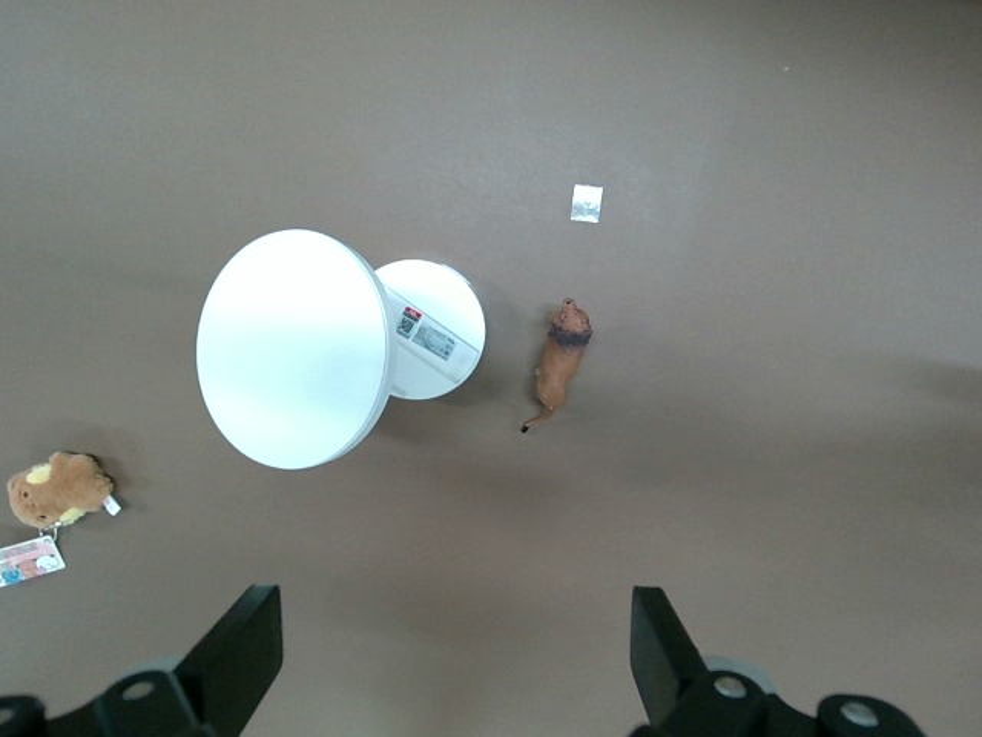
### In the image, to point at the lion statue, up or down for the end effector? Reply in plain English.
As shown by the wrist cam, the gripper reaches the lion statue in aim by moving up.

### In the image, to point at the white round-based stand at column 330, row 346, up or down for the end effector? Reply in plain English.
As shown by the wrist cam, the gripper reaches the white round-based stand in aim by moving up.

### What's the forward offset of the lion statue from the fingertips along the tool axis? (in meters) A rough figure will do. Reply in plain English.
The approach-axis offset between the TCP and the lion statue is 0.32 metres.

